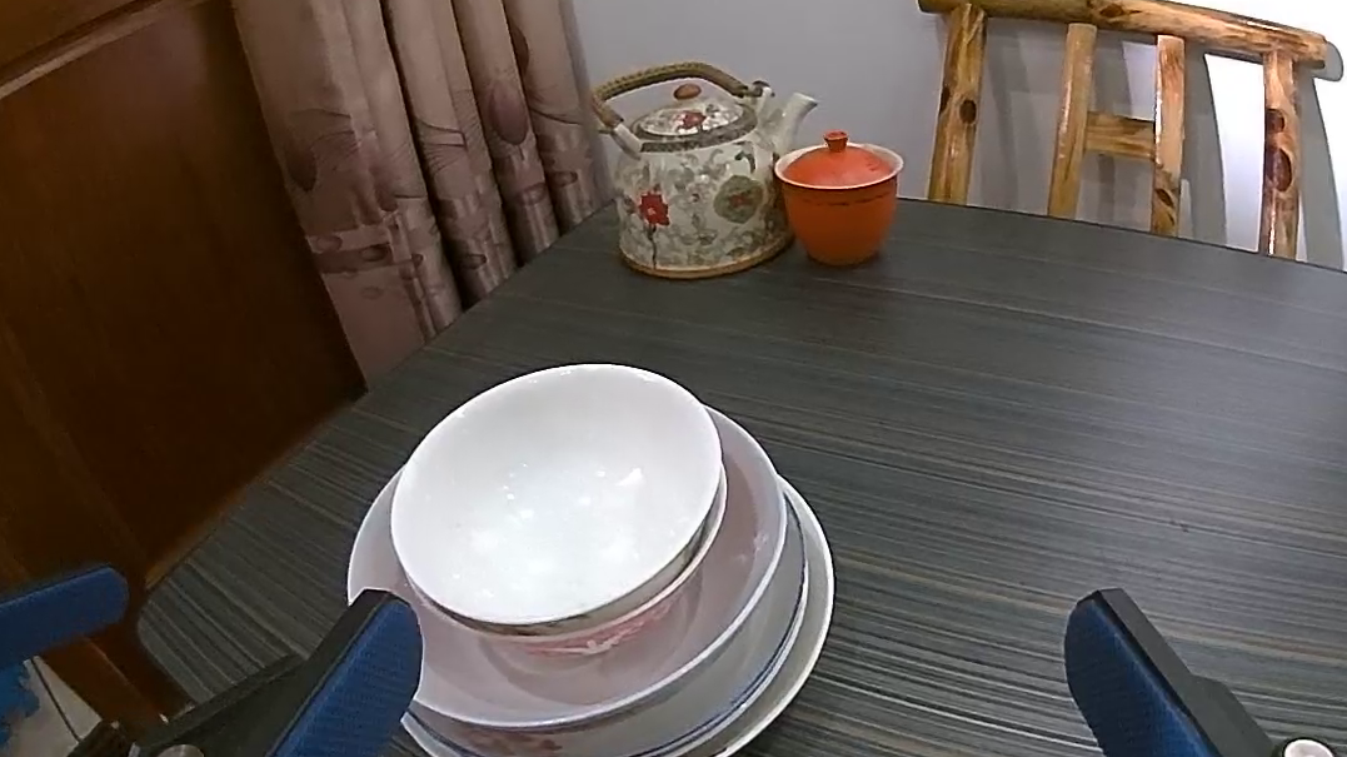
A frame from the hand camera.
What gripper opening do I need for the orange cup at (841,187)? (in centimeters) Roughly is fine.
8 cm

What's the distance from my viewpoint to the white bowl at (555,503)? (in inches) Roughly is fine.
10 in

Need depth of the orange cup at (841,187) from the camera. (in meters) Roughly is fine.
0.49 m

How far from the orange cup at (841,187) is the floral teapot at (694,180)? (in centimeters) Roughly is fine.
10 cm

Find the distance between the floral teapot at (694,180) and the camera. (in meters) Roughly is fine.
0.51 m

